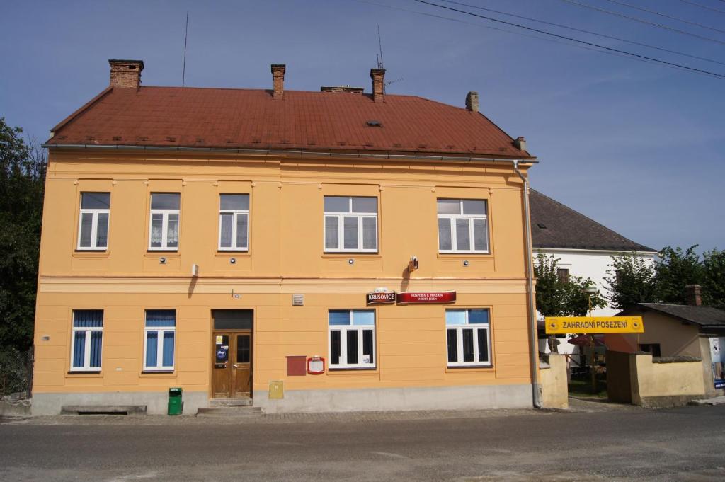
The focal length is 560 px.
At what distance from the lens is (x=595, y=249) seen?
35.7 meters

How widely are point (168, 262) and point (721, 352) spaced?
19885mm

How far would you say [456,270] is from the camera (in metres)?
17.7

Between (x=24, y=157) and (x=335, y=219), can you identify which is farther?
(x=24, y=157)

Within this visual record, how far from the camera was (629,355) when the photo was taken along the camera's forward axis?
1833 centimetres

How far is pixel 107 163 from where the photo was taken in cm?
1661

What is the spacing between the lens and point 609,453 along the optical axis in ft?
34.7

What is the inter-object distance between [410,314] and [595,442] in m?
6.72

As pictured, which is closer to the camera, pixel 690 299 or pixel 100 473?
pixel 100 473

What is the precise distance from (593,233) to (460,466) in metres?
31.0

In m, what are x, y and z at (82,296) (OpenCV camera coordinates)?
(-7.96, 1.59, 15.93)

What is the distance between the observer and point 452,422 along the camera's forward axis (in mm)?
14742

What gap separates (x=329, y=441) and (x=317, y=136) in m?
9.86

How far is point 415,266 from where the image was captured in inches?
672

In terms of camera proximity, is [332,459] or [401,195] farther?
[401,195]

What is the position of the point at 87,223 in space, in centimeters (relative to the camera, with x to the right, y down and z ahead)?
(-811, -52, 1652)

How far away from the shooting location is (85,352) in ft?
52.1

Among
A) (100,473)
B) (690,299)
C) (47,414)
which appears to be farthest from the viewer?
(690,299)

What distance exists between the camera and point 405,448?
1117 centimetres

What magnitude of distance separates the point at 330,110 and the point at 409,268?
24.0 feet

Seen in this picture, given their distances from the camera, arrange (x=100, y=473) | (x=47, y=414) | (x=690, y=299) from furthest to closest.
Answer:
(x=690, y=299) → (x=47, y=414) → (x=100, y=473)

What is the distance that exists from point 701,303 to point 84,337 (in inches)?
1063

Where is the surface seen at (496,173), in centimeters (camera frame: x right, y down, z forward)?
(441, -221, 1844)
